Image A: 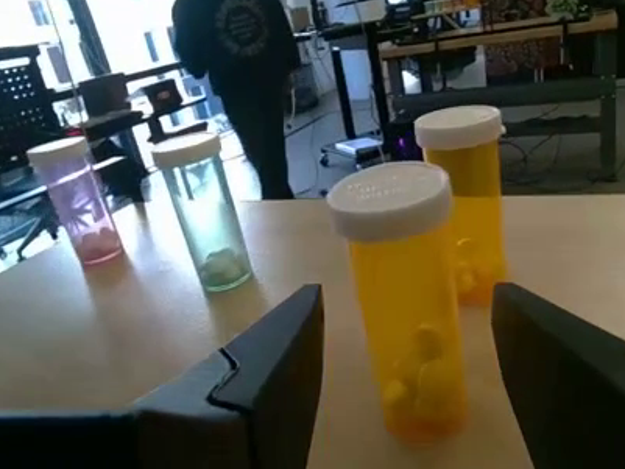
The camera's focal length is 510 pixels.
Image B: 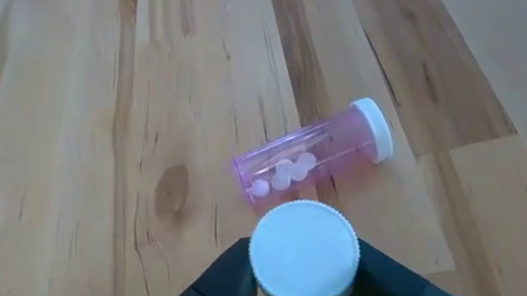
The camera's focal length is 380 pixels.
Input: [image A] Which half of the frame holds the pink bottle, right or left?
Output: Left.
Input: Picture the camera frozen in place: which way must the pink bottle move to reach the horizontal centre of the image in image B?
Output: Left.
